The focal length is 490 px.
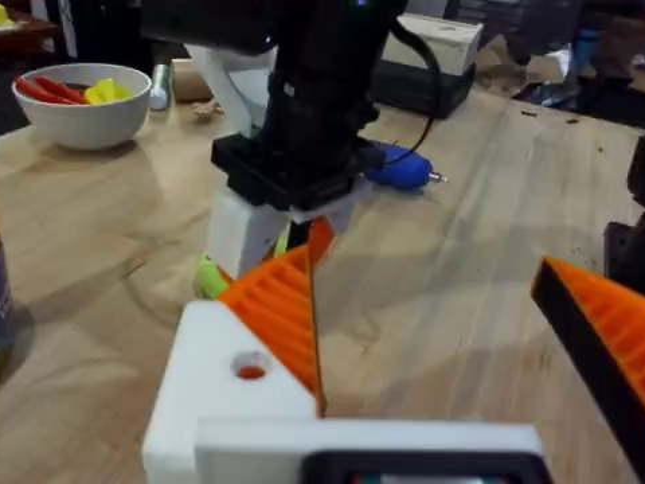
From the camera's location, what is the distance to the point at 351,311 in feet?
1.349

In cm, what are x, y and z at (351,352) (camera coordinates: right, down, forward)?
(2.2, 8.5, 37.4)

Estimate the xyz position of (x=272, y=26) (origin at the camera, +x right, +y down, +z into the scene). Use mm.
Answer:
(-24, -104, 236)

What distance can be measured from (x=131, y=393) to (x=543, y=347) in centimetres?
31.8

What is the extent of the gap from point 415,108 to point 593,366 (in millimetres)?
684

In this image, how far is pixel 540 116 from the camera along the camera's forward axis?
857 millimetres

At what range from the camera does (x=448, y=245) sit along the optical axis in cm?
50.7

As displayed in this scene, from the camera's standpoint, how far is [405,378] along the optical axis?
360 mm

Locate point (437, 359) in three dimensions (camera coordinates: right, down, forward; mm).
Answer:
(88, 91, 378)

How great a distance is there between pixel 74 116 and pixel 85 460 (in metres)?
0.388

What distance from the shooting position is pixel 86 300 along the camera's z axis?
0.389 meters

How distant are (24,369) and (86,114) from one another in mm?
309

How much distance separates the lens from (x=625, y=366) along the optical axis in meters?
0.154

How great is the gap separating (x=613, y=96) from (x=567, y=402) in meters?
1.392

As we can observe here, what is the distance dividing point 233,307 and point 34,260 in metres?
0.347

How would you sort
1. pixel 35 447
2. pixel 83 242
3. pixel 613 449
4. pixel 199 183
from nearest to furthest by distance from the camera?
pixel 35 447 < pixel 613 449 < pixel 83 242 < pixel 199 183

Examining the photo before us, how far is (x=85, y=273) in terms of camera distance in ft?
1.359

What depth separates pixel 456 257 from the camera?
1.608 ft

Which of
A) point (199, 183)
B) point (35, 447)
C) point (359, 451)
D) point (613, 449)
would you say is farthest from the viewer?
point (199, 183)

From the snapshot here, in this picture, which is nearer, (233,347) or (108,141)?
(233,347)

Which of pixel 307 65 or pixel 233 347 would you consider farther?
pixel 307 65

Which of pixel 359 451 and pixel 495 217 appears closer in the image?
pixel 359 451

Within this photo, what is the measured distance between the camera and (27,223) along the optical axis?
464 millimetres
